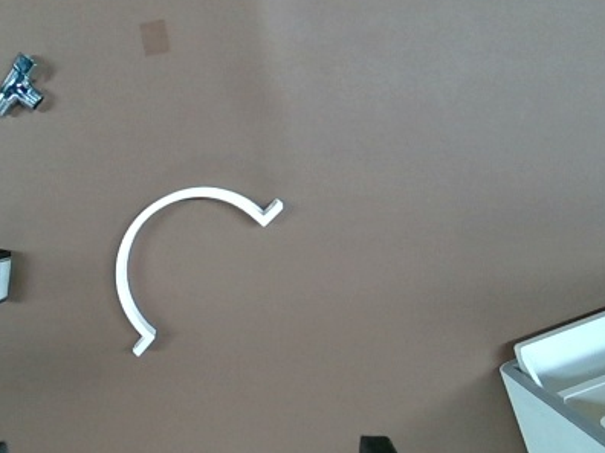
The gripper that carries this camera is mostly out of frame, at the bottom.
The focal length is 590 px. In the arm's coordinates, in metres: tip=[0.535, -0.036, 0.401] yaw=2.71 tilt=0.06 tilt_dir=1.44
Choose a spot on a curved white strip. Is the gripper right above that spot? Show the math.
Curved white strip: at (262, 214)
Spot straight below the gripper: (206, 230)
Error right in the picture ≈ 0.052 m
Error up in the picture ≈ 0.016 m
Picture right, in the arm's axes = (cos(yaw), sin(yaw)) = (cos(2.71), sin(2.71)) = (-0.908, 0.418)
Picture up, in the arm's axes = (-sin(yaw), cos(yaw)) = (-0.418, -0.908)
Move = error right × picture right + error up × picture up = 0.052 × (-0.908, 0.418) + 0.016 × (-0.418, -0.908) = (-0.054, 0.007) m
New position = tip + move = (0.535, -0.036) + (-0.054, 0.007) = (0.481, -0.029) m
Length of the move = √((-0.054)² + 0.007²) = 0.054 m
Lined up (within 0.02 m)? 0.054 ≥ 0.02, so no
